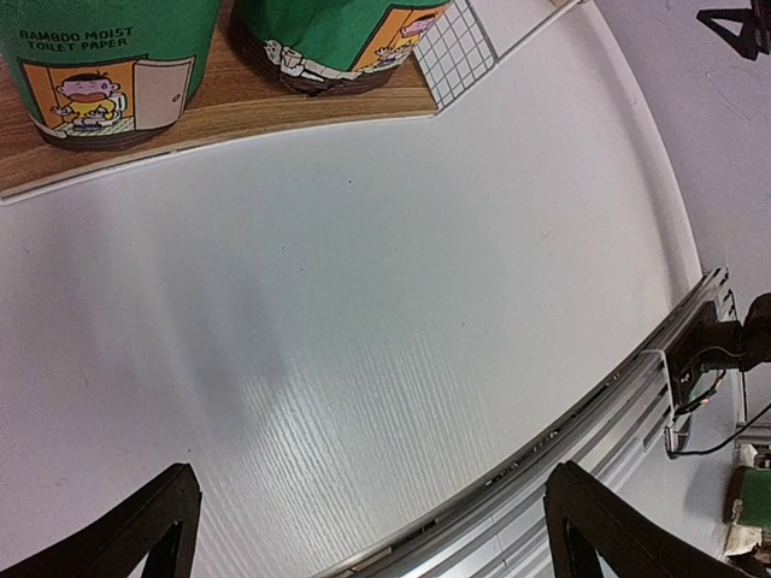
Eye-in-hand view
Operator: Suppose the image is mirrored top-to-bottom; is the green rolls seen at (103, 62) then positioned higher in it than the metal rail seen at (578, 422)?
A) yes B) no
Robot: B
Operator: Which direction, right or left, in the image should the green rolls seen at (103, 62) be carried to place it onto the metal rail seen at (578, 422)?
A) left B) right
Robot: B
Operator: If the two were slid sideways, each keeping its distance from the camera, until they overlapped in the picture, which of the metal rail seen at (578, 422) or the green rolls seen at (103, 62) would be partly hidden?
A) the metal rail B) the green rolls
Robot: A
Operator: If the image is rotated 180 degrees, which side of the metal rail seen at (578, 422) does the green rolls seen at (103, 62) end up on: right or left?
A) left B) right
Robot: B
Operator: If someone denied that the metal rail seen at (578, 422) is nearer the camera than the green rolls seen at (103, 62), would they be wrong or right?
A) right B) wrong
Robot: A
